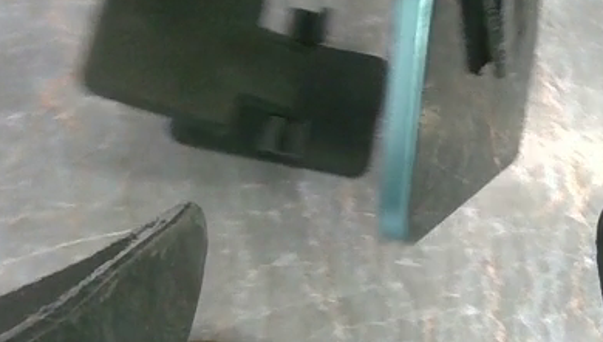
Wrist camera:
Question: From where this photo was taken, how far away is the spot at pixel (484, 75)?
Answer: 8.1 inches

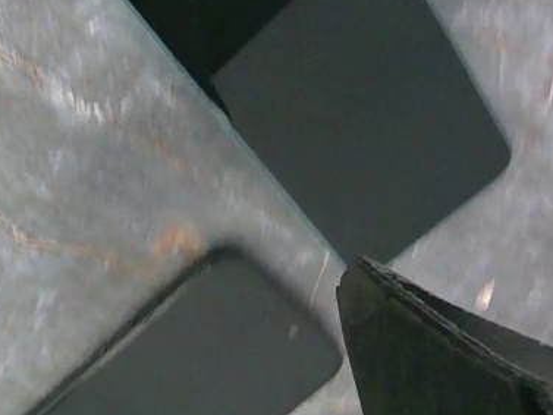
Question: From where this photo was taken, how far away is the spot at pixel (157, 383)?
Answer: 8.7 inches

